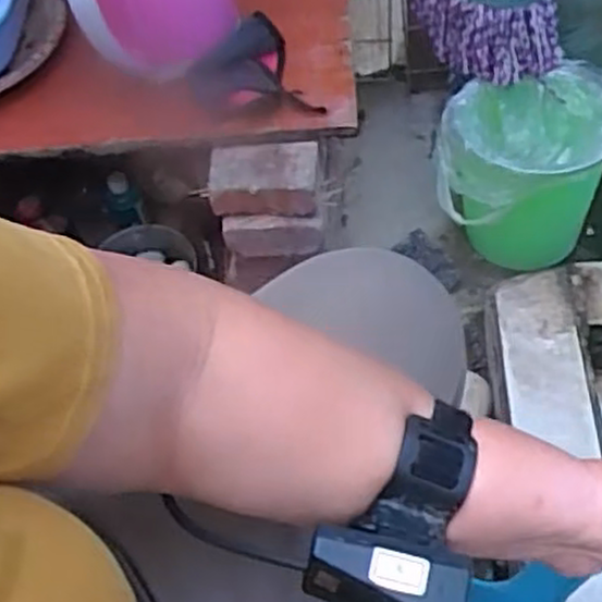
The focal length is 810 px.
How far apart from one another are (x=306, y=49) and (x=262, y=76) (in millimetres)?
67

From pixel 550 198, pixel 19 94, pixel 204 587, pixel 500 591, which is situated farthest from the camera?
pixel 550 198

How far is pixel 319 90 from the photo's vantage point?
900 millimetres

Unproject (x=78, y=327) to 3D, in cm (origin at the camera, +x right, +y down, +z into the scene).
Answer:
(-7.9, 0.9, 30.3)

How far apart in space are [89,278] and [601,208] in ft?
3.392

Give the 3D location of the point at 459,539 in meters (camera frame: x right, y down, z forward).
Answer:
(0.073, 0.110, 0.371)

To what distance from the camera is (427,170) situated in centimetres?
126.9

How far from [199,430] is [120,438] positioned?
0.032 metres

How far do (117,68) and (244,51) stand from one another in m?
0.148

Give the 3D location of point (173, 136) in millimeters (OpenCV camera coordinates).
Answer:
(-131, -172, 869)

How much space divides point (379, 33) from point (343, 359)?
1020 mm

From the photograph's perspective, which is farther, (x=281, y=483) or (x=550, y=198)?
(x=550, y=198)

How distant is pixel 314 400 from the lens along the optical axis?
1.171 ft

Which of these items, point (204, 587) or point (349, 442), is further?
point (204, 587)

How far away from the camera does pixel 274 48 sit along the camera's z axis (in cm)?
92.3

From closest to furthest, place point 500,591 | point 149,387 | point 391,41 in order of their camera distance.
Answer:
point 149,387
point 500,591
point 391,41

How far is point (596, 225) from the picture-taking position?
1.173 meters

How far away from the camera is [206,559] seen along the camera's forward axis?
450mm

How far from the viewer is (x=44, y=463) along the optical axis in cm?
30.6

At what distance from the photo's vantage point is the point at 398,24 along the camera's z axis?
4.078 feet

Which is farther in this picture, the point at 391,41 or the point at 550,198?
the point at 391,41

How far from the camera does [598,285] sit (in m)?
0.981
